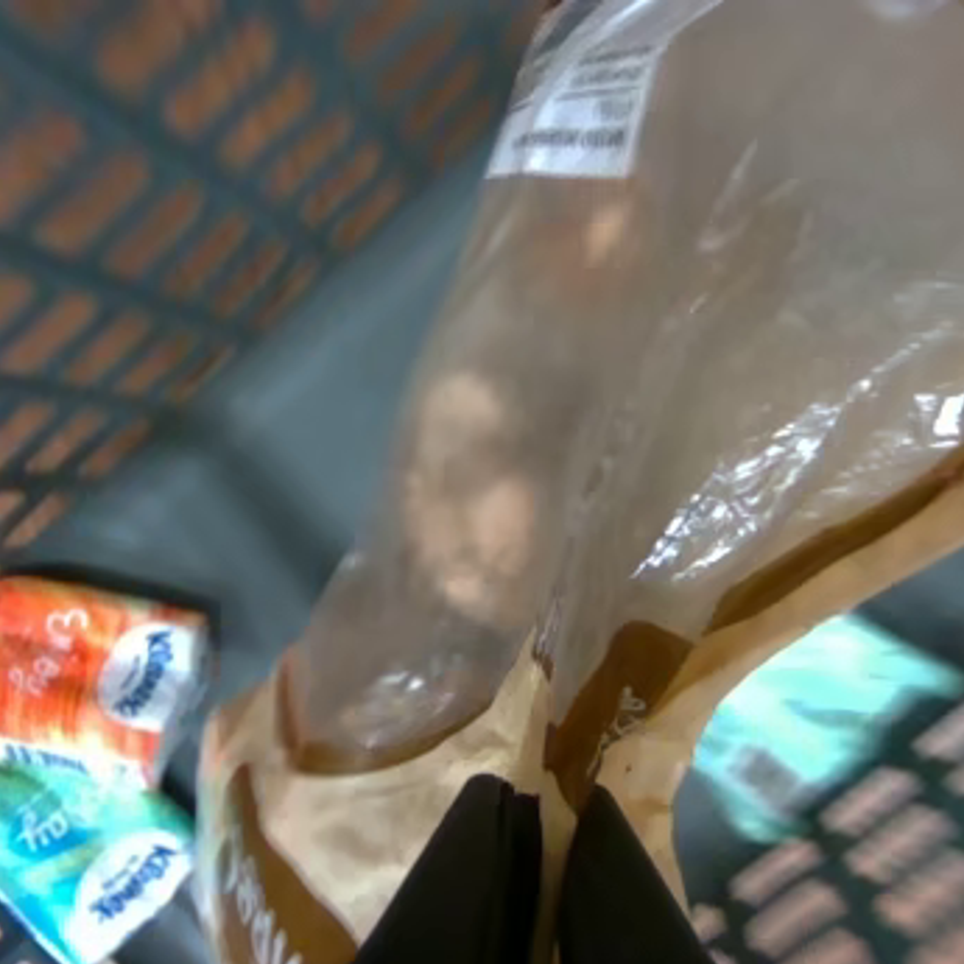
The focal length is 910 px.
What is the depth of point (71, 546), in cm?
30.7
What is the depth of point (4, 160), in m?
0.158
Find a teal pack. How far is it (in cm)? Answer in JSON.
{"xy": [76, 848], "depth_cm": 28.6}
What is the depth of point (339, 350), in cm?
29.6
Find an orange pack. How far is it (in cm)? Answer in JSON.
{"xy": [60, 688], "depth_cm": 27.5}
